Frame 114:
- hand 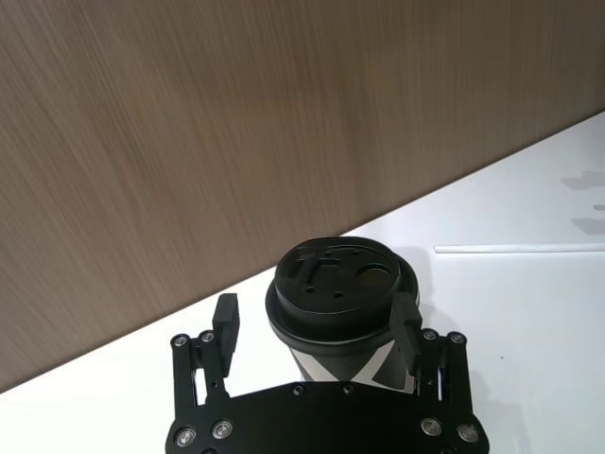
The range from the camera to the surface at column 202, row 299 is 40.7cm.
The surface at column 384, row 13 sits 36.9cm from the camera.
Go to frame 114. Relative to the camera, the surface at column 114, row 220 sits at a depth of 33.4cm.
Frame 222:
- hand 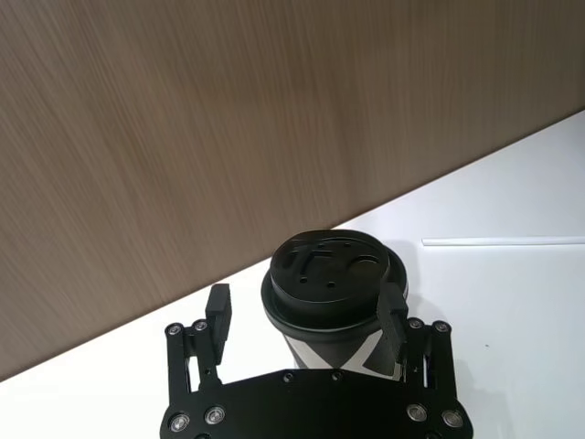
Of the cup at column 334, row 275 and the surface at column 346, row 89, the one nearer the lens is the cup at column 334, row 275.
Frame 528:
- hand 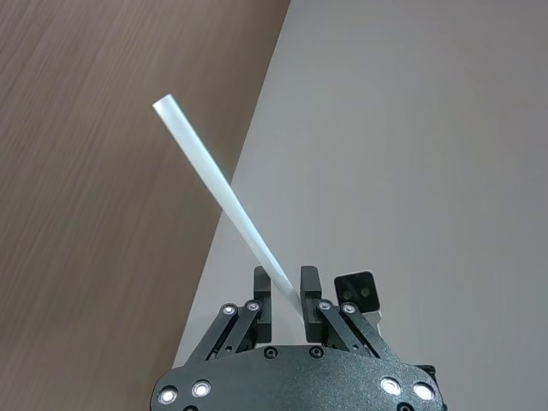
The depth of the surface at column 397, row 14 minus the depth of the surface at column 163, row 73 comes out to 36.6cm.
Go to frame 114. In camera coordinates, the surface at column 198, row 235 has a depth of 37.5cm.
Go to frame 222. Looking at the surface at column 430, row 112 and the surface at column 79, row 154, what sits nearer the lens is the surface at column 79, row 154.
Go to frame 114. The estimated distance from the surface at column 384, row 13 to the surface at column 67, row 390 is 46.1cm.
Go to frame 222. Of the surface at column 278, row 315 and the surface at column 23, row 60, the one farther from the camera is the surface at column 23, row 60.
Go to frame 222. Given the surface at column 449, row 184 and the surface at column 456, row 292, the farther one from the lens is the surface at column 449, row 184.
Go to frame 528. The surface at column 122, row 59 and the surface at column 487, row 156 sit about 70.0cm from each other.
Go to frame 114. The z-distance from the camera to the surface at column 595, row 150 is 50.2cm.
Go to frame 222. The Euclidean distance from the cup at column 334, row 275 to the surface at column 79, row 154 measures 24.8cm.
